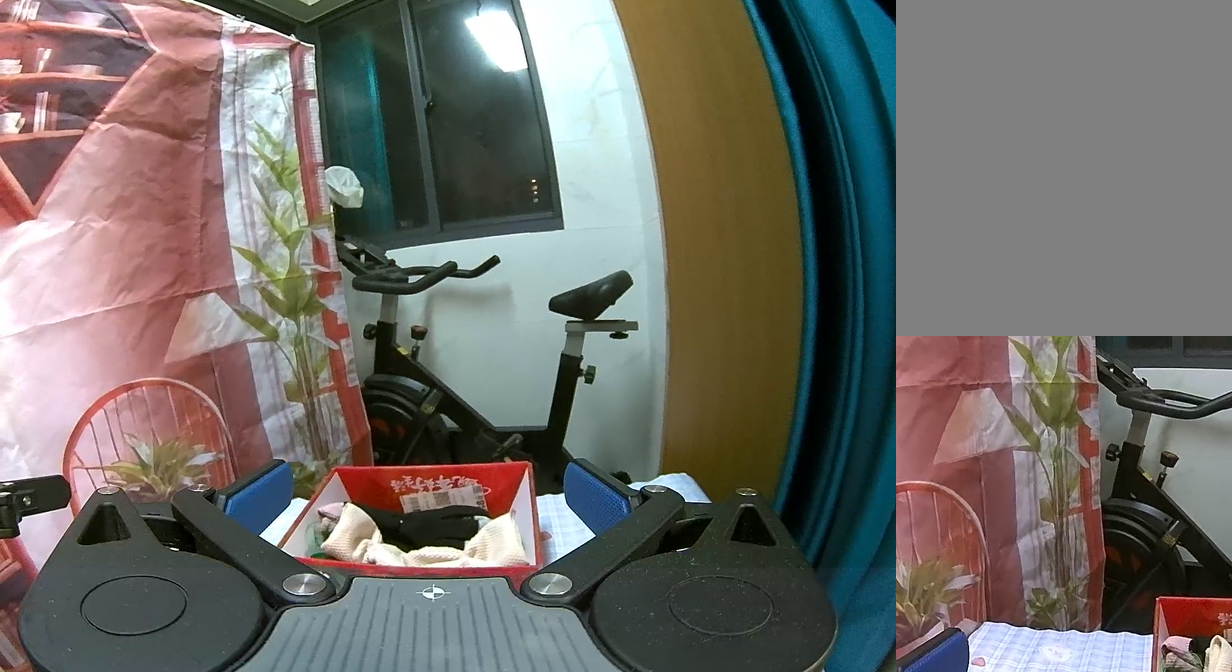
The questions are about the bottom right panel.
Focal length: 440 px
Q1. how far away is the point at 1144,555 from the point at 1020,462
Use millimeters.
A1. Around 580 mm

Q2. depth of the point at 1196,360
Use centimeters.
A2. Around 148.3 cm

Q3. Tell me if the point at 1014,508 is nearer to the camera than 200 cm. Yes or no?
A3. Yes

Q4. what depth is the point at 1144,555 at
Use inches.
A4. Around 51.8 in

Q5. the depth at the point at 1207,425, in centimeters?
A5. Around 143.1 cm

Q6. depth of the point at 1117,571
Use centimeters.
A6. Around 138.1 cm

